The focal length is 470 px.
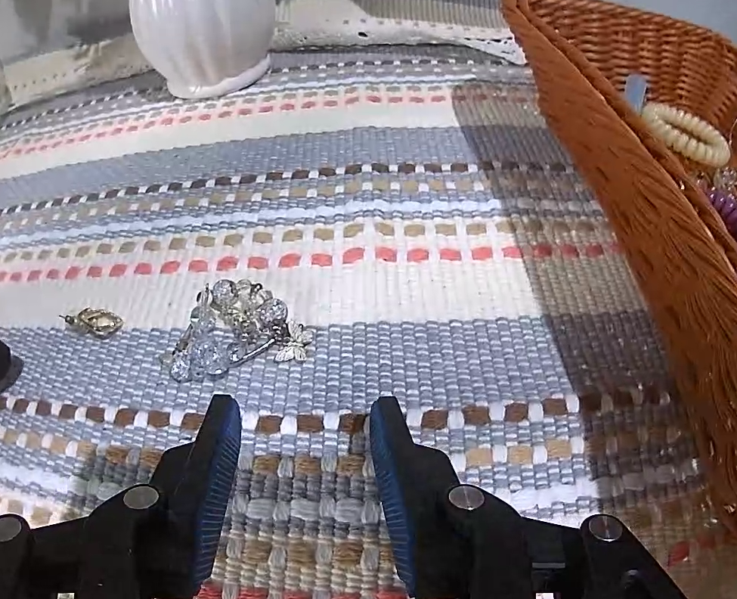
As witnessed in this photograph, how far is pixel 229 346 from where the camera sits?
0.153 metres

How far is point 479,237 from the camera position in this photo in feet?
0.615

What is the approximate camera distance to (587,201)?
0.654 ft

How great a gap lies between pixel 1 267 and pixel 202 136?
0.448 ft

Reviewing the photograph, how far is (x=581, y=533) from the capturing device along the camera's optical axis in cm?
6.9

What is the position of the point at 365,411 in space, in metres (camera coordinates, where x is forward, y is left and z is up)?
(0.142, 0.001, -0.035)

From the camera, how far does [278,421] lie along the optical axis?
0.462 ft

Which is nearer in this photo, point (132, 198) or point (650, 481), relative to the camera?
point (650, 481)

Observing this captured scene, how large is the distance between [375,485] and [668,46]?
0.301m

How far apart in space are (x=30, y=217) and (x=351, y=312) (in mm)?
196

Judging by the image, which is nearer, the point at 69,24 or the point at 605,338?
the point at 605,338

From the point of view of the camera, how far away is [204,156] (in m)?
0.232

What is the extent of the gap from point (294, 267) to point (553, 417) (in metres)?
0.110

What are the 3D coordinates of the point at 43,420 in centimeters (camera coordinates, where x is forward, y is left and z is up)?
(13.8, 11.8, -4.6)

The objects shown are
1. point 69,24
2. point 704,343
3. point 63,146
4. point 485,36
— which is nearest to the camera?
point 704,343

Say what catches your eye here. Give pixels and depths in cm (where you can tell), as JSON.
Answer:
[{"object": "crystal bracelet", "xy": [236, 330]}, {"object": "wicker basket", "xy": [697, 300], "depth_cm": 11.0}]

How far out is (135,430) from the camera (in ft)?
0.452

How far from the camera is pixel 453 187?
20.7 centimetres
